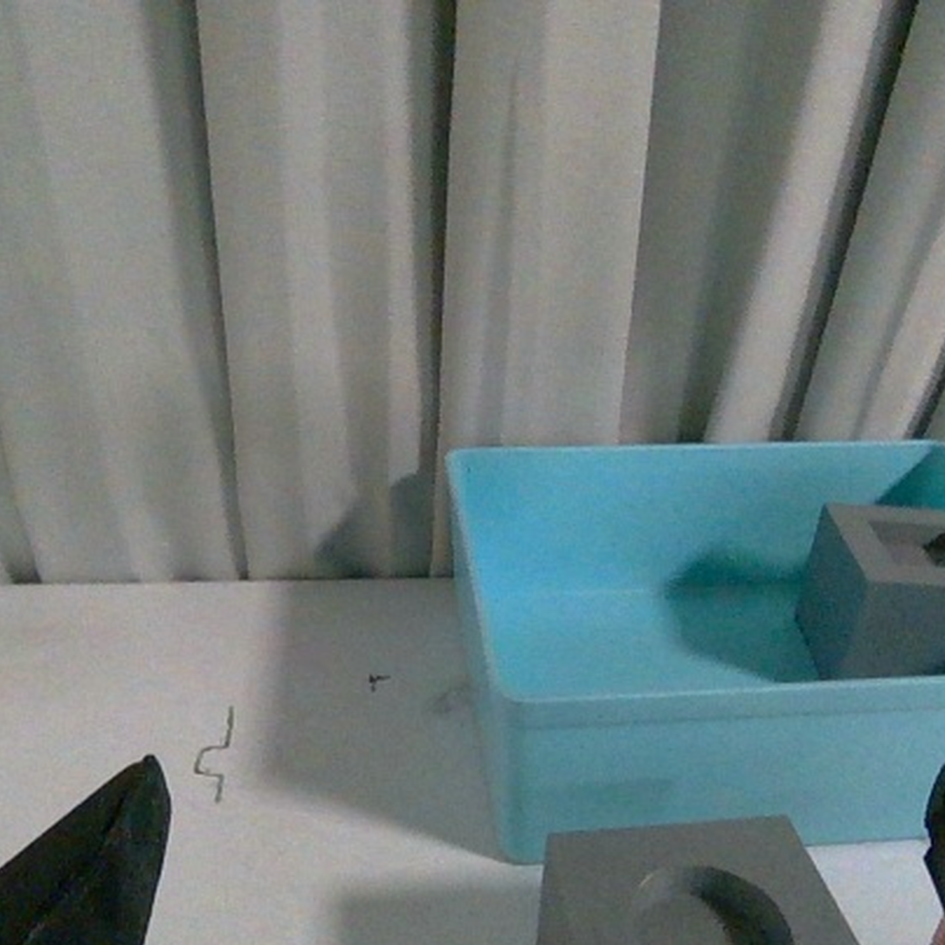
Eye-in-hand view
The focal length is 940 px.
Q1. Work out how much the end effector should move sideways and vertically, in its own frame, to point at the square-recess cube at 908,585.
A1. 9 in right / 7 in down

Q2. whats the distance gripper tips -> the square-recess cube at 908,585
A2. ~17 in

